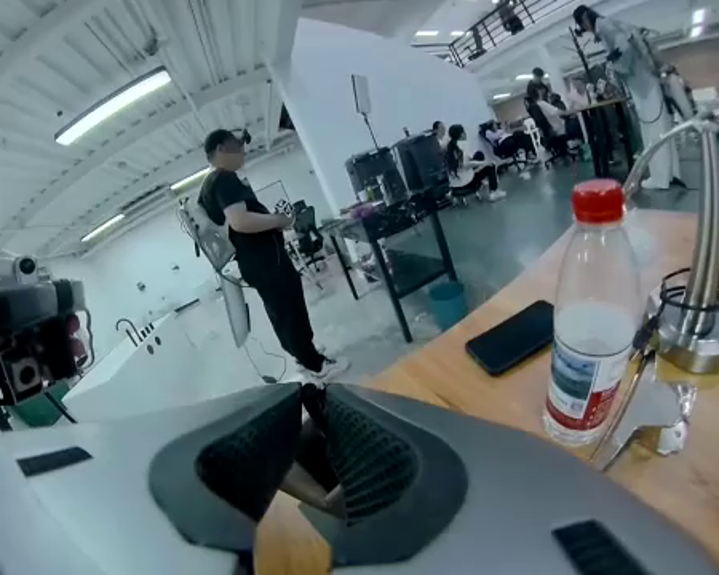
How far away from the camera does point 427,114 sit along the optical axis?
3.09m

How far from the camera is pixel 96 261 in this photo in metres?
2.99

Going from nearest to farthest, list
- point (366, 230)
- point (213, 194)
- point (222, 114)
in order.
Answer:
point (213, 194) → point (366, 230) → point (222, 114)

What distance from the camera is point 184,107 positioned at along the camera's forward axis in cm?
201.5

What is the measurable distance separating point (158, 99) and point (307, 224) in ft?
8.37

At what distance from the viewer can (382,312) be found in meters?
2.09

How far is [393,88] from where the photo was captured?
2789 millimetres

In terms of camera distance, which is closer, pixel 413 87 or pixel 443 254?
pixel 443 254

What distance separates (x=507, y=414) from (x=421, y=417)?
249 mm

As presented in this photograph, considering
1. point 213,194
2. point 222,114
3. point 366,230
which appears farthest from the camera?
point 222,114

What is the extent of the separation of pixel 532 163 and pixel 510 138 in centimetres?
57.4

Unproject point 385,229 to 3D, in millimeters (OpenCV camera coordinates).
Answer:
(152, -325, 1338)

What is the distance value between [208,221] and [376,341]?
1365 millimetres

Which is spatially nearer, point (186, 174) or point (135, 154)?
point (135, 154)

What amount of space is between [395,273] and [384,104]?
8.448ft

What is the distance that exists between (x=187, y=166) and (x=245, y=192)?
3.76 meters

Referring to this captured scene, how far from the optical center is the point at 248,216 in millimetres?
1017

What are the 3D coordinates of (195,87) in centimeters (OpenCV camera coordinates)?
(-182.1, -235.0, 185.8)

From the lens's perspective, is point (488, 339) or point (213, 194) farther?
point (213, 194)

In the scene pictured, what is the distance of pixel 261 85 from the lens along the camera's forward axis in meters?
2.40

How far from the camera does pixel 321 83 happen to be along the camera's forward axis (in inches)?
93.24

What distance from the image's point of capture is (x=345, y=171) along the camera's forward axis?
9.150ft

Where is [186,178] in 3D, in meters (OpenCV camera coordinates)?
(-3.046, -1.959, 3.359)
